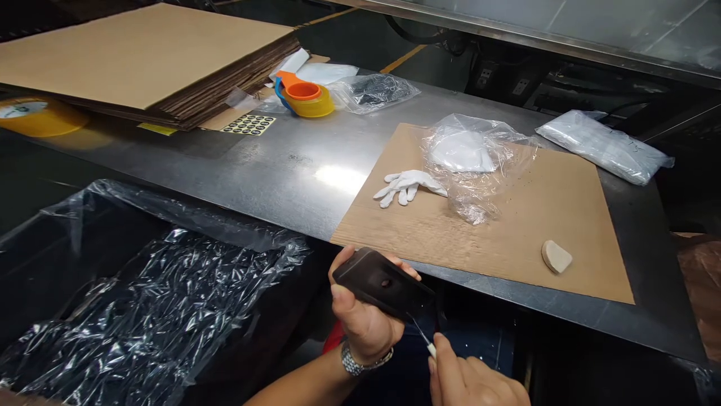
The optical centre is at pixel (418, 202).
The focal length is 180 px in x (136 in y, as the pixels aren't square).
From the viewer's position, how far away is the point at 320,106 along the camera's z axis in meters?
0.460

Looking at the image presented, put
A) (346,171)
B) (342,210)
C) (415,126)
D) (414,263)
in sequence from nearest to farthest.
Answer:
(414,263) → (342,210) → (346,171) → (415,126)

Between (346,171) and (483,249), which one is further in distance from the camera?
(346,171)

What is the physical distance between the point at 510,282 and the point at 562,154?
45.5cm

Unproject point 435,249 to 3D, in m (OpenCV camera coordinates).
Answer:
(0.030, 0.112, 0.324)

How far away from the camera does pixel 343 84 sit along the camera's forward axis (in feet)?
1.543

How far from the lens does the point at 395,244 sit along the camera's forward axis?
322 mm

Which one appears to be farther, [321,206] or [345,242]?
[321,206]

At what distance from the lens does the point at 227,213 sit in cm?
37.1

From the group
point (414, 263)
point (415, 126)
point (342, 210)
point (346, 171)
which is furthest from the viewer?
point (415, 126)

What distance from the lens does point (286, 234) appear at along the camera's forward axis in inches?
14.29

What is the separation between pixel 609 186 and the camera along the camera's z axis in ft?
1.473

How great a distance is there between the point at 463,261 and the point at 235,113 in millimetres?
703

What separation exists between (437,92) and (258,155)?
1.842 feet

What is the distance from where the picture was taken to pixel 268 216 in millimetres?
335

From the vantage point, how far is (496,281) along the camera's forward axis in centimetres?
31.0

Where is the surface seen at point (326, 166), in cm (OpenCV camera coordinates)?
(-20.5, -10.7, 39.7)

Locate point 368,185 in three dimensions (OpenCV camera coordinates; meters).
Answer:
(-0.105, -0.048, 0.375)

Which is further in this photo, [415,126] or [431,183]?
[415,126]

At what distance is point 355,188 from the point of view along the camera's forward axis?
37.3cm

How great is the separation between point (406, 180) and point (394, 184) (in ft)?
0.083

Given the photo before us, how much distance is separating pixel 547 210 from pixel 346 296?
424 millimetres

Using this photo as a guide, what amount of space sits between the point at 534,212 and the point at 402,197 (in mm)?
284
